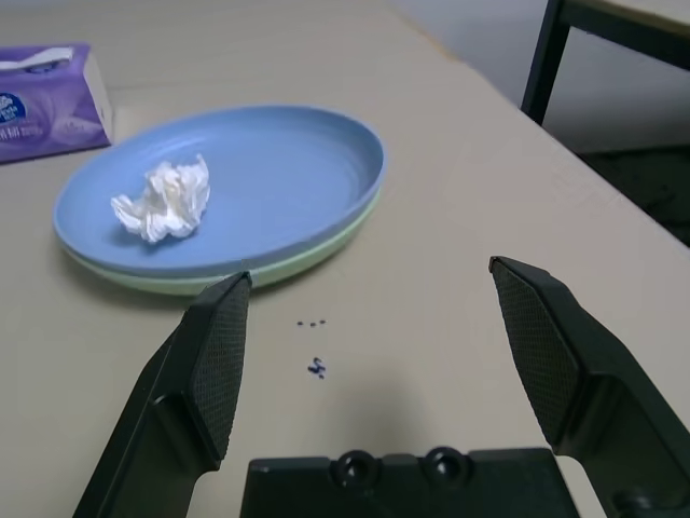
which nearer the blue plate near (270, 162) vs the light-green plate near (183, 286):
The light-green plate
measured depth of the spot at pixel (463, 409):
19.8 cm
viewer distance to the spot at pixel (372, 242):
28.0 cm
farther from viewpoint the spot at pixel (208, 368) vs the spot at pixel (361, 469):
The spot at pixel (208, 368)
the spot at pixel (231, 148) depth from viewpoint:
33.8 cm
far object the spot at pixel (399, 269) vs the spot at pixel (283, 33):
The spot at pixel (283, 33)
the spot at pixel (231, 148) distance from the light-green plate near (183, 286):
16.2 cm
